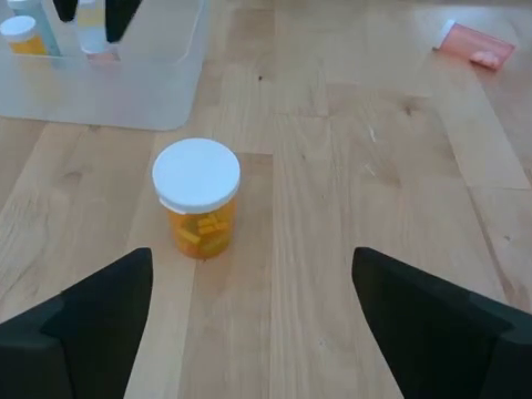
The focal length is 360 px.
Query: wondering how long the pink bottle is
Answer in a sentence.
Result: I'd say 6.0 centimetres.
